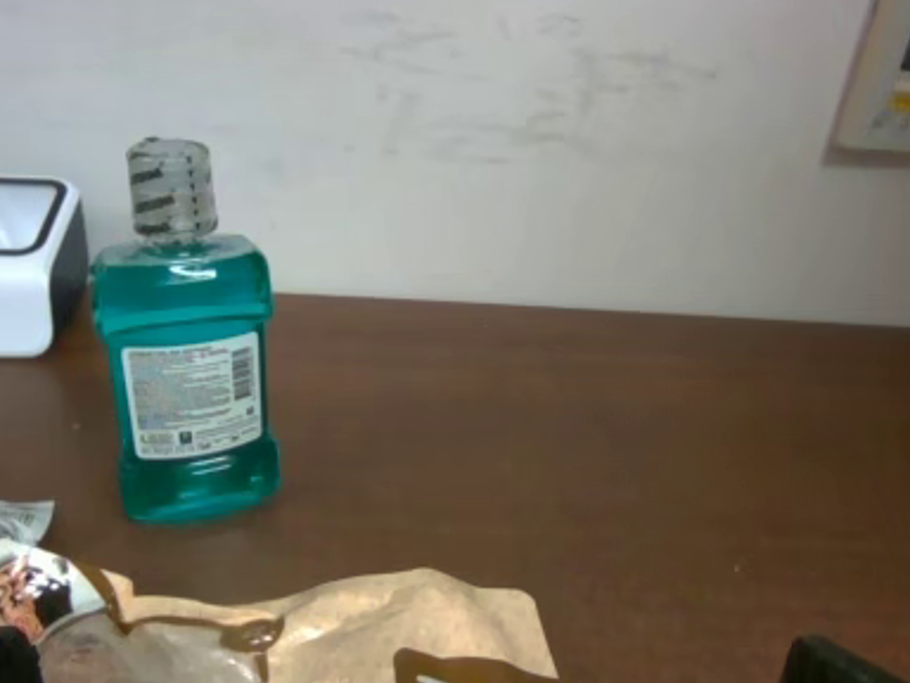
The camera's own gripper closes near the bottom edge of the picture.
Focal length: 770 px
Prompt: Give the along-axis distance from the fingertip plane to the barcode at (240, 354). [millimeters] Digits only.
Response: 247

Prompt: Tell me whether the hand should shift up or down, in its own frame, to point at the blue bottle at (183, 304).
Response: down

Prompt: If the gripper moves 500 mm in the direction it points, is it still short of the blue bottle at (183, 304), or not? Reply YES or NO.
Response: NO.

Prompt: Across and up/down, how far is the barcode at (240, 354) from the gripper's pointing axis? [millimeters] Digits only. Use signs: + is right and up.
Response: -75, -58

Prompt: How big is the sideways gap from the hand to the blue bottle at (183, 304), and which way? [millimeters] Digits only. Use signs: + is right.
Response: -94

